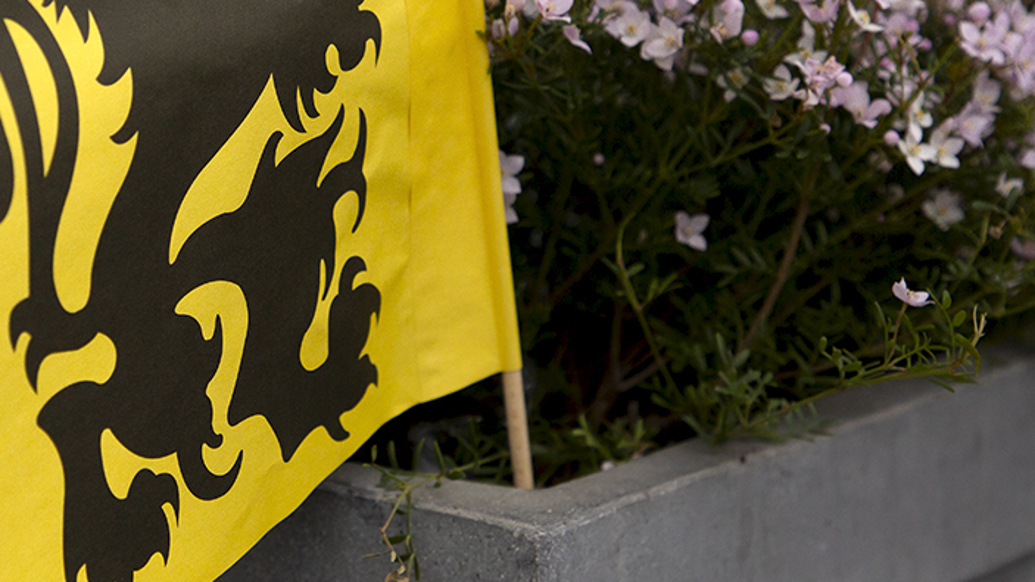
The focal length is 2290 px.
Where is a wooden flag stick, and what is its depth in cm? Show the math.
Position in the image: (517, 433)
Endpoints: (511, 372), (524, 489)
Span in pixels = √((524 - 511)² + (489 - 372)²) = 118 px
Real span ≈ 3.7 cm
Distance from the camera = focal length · real span / span in pixels = 2290 · 3.7 / 118 = 71.8 cm
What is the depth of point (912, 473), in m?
0.782
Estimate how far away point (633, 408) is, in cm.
76.5
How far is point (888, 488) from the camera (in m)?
0.773
